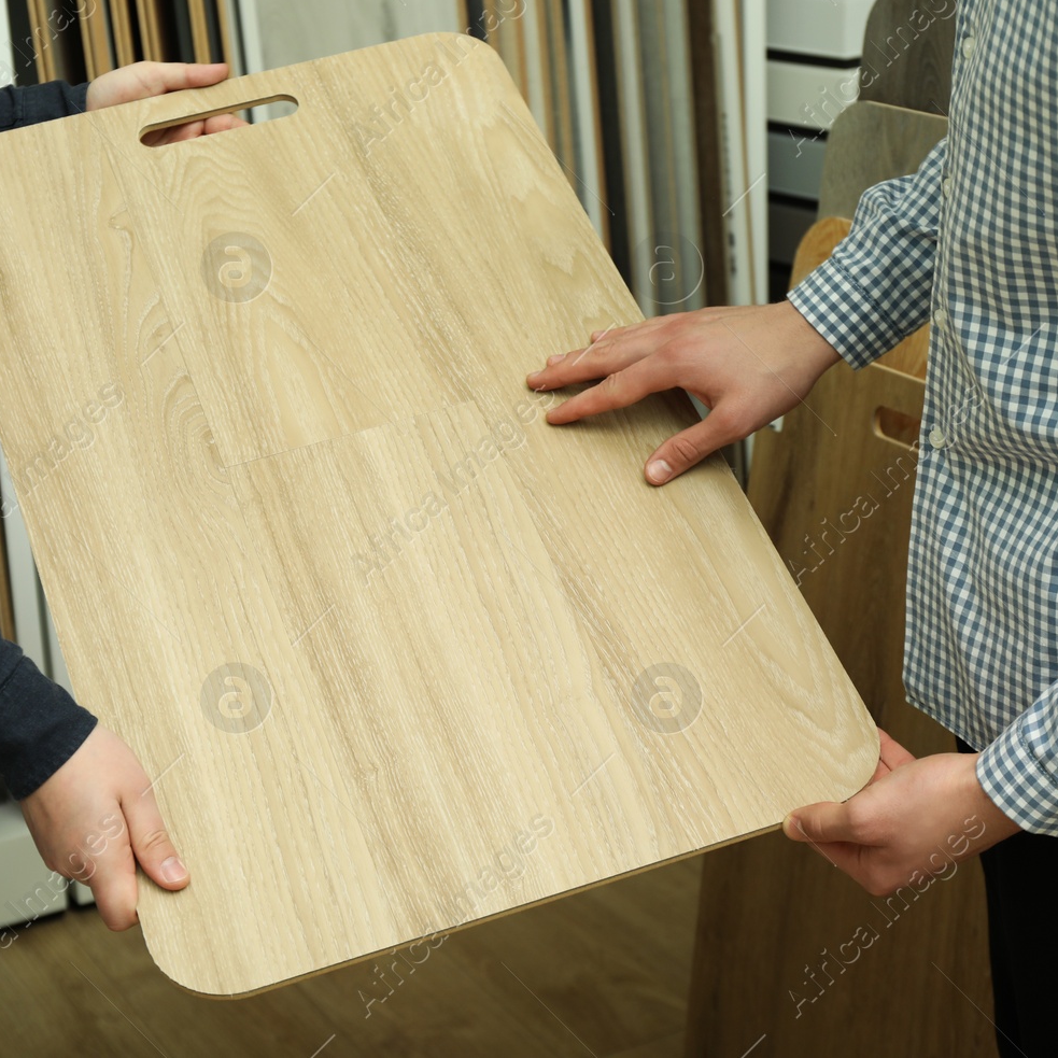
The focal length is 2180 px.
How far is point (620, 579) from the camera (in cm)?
126.8
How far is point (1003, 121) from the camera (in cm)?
117.9
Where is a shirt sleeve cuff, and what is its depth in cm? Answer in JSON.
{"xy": [1034, 790], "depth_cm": 116.5}
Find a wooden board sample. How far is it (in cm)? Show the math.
Location: (371, 516)
Opposite edges: (103, 110), (606, 874)
Apparent span = √((606 - 103)² + (874 - 110)²) = 915 px
Real span ≈ 53.6 cm
Depth = focal length × real span / apparent span = 2180 × 53.6 / 915 = 127.7 cm
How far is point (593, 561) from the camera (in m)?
1.275
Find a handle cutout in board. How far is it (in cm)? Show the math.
Location: (242, 107)
Opposite edges: (138, 136), (296, 99)
Apparent span = √((296 - 138)² + (136 - 99)²) = 162 px
Real span ≈ 11.3 cm
Depth = focal length × real span / apparent span = 2180 × 11.3 / 162 = 152.1 cm
